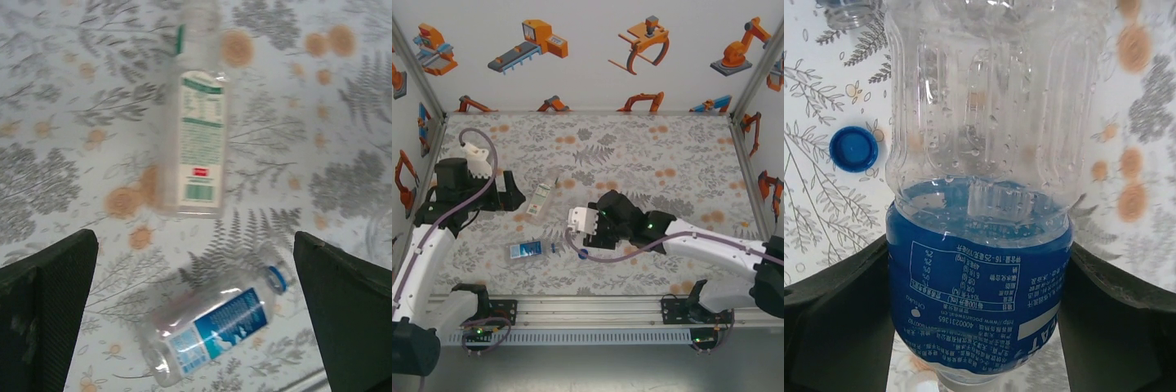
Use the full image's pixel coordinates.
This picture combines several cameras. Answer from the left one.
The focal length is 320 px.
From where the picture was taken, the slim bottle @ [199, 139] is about 27 cm away.
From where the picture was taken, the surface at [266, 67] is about 36 cm away.
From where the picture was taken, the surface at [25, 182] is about 28 cm away.
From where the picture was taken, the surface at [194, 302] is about 30 cm away.
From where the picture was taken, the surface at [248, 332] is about 29 cm away.
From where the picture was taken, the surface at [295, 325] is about 36 cm away.
